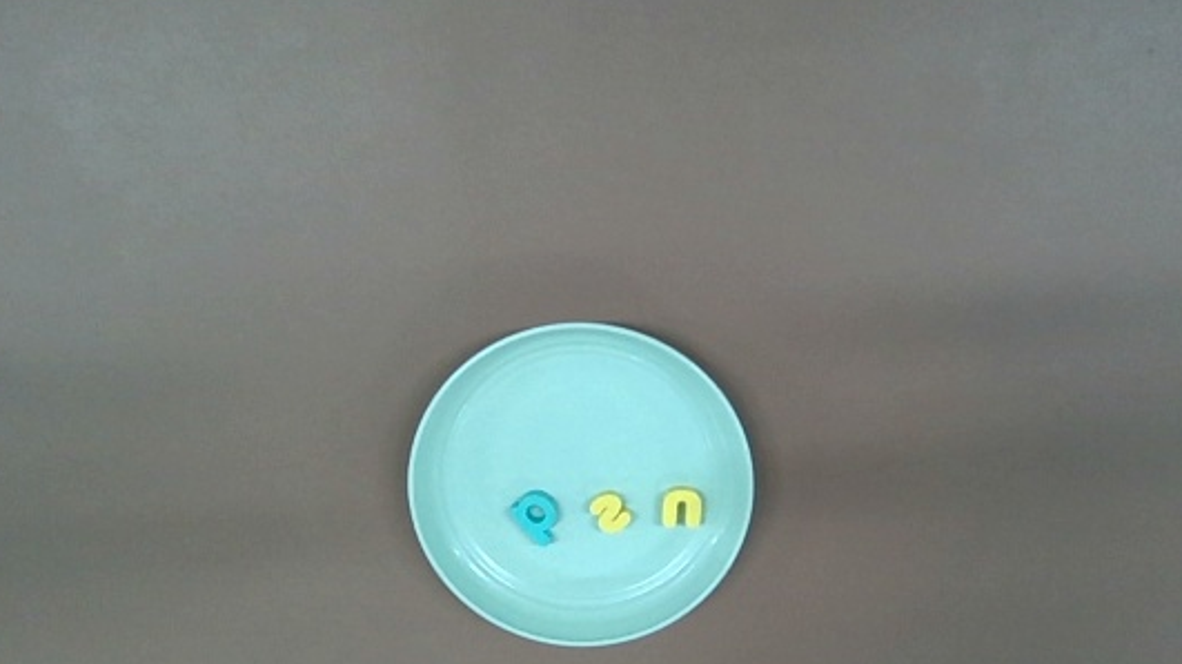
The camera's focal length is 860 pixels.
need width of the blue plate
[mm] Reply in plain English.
199 mm
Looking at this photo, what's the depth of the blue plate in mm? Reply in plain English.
Approximately 516 mm.
